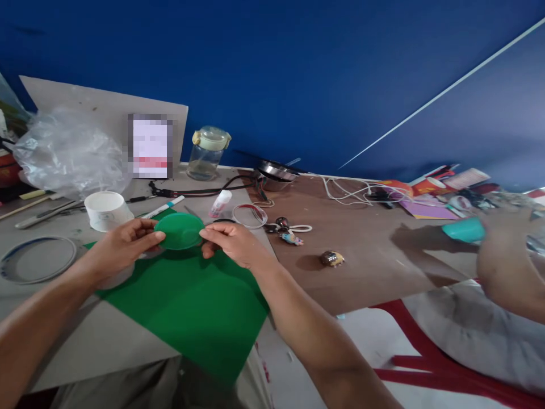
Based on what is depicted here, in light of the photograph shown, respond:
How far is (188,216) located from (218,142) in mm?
231

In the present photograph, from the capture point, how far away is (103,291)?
19.6 cm

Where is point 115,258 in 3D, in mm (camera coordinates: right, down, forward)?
(-176, 83, 165)

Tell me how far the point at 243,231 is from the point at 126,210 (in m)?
0.198

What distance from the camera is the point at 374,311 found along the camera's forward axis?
1.309 metres

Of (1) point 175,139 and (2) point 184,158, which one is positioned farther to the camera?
(2) point 184,158

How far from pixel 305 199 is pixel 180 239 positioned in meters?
0.421

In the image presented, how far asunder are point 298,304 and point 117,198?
33.4cm

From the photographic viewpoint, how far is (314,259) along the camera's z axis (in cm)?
42.8

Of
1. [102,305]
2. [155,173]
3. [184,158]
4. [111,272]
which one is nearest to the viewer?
[111,272]

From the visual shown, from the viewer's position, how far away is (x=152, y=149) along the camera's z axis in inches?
25.16

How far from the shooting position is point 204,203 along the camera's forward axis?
0.394m

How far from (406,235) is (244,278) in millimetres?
583

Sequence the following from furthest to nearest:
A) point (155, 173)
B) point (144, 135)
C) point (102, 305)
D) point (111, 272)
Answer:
point (144, 135) > point (155, 173) > point (102, 305) > point (111, 272)

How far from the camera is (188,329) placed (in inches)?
8.72

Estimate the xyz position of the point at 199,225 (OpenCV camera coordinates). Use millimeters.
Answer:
(-109, 43, 253)

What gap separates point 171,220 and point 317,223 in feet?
1.269

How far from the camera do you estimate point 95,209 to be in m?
0.205

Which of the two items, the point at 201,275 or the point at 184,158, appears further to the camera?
the point at 184,158

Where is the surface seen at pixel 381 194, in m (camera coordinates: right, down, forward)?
(0.399, -0.053, 0.846)

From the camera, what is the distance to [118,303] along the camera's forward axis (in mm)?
196

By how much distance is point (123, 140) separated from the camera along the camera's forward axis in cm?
28.6
